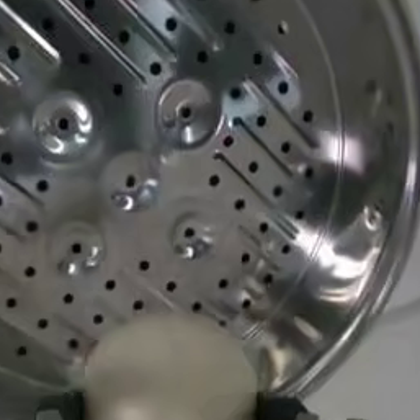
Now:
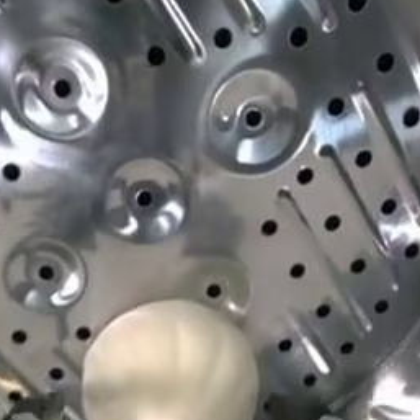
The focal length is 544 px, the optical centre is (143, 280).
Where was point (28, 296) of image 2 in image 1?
[69, 268]
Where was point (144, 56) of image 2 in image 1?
[111, 91]
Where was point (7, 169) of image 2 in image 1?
[39, 184]
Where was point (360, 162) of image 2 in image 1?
[259, 124]
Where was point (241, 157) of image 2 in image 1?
[184, 139]
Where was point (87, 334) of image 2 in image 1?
[113, 284]
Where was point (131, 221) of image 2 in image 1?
[127, 199]
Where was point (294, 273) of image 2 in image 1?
[238, 206]
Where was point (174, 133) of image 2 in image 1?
[139, 134]
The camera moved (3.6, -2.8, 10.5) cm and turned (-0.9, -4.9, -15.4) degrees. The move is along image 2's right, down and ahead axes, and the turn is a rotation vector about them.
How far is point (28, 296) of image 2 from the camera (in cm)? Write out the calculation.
Same point in image 1: (69, 268)
Lens distortion: small
With the camera's turn undone = (69, 268) rotated by (0.9, 4.9, 15.4) degrees = (122, 247)
Parallax in x = 122 − 28 = 94 px
Pixels from centre = 122 − 143 = -21 px
Depth = (focal length × move right − pixels from centre × move ahead) ÷ parallax = (544 × 3.6 − (-21) × 10.5) ÷ 94 = (1958.4 − (-220.5)) ÷ 94 = 2178.9 ÷ 94 = 23.2 cm
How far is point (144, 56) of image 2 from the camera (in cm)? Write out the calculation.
Same point in image 1: (111, 91)
Lens distortion: small
With the camera's turn undone = (111, 91) rotated by (0.9, 4.9, 15.4) degrees = (210, 85)
Parallax in x = 210 − 144 = 66 px
Pixels from centre = 210 − 143 = 67 px
Depth = (focal length × move right − pixels from centre × move ahead) ÷ parallax = (544 × 3.6 − 67 × 10.5) ÷ 66 = (1958.4 − 703.5) ÷ 66 = 1254.9 ÷ 66 = 19.0 cm
